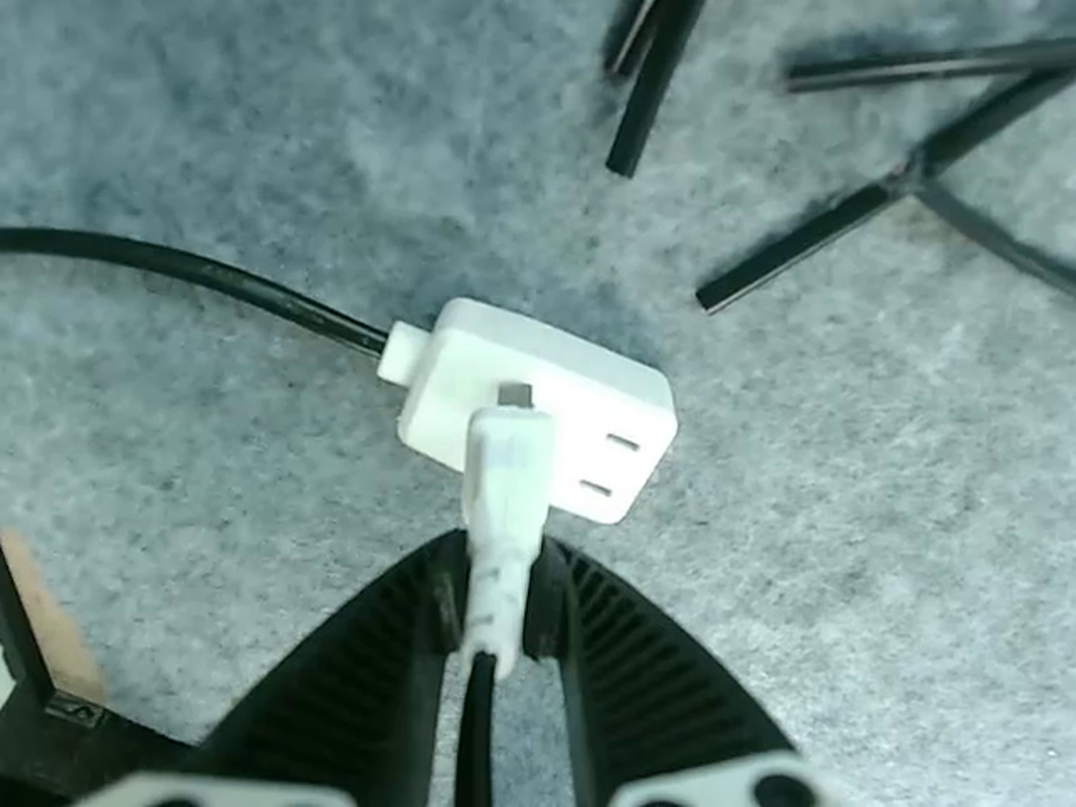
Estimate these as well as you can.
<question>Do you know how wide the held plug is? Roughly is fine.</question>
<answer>11 millimeters</answer>
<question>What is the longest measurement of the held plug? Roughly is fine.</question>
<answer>36 millimeters</answer>
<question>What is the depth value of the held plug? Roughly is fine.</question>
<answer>114 millimeters</answer>
